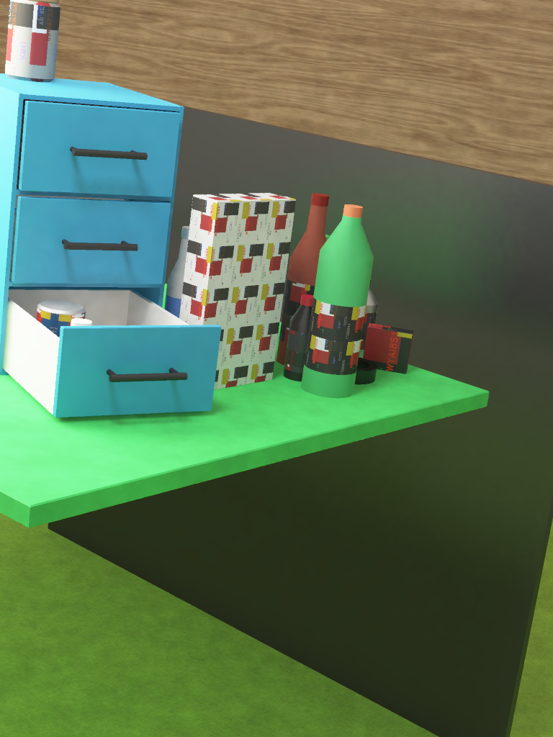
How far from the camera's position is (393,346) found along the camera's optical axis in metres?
2.406

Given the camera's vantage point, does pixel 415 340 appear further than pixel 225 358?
Yes

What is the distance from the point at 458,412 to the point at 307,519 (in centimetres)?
85.9

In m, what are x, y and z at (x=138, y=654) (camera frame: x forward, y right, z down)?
(3.101, -0.317, 0.658)

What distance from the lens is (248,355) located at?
7.234ft

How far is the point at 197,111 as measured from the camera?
3.164 metres

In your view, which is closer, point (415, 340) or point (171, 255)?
point (415, 340)

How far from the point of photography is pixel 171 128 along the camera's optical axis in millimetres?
2101

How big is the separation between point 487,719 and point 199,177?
1.388 m

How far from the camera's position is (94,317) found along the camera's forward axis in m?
2.243

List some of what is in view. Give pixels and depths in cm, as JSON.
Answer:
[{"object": "bottle", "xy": [338, 309], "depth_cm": 217.1}]

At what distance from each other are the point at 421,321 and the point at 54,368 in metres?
1.100

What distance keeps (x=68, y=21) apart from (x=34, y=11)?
358.9cm

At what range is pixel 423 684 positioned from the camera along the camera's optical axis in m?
2.932

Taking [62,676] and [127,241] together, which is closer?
[127,241]

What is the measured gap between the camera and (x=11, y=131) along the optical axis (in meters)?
2.013

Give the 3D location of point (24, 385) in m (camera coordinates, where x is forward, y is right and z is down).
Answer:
(2.024, -0.378, 0.025)

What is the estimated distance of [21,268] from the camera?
80.67 inches
